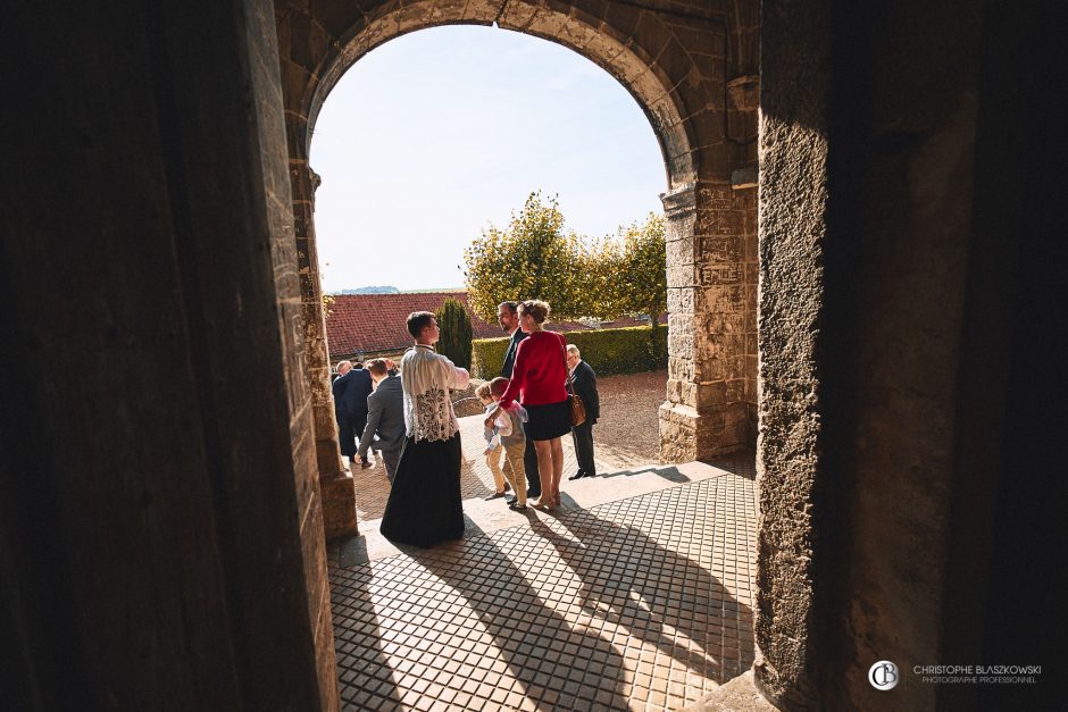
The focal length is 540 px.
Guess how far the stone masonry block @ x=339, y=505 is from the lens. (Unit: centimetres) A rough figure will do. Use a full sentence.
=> The stone masonry block @ x=339, y=505 appears at a camera distance of 403 centimetres.
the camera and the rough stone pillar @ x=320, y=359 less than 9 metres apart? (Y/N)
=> Y
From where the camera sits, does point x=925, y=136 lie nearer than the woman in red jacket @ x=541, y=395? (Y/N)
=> Y
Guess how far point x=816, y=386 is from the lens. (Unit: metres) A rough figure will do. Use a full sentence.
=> The camera is separated from point x=816, y=386 by 1.93 metres.
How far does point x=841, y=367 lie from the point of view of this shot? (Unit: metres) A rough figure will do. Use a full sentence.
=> The camera is separated from point x=841, y=367 by 1.92 metres.
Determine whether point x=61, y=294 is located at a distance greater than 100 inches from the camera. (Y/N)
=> N
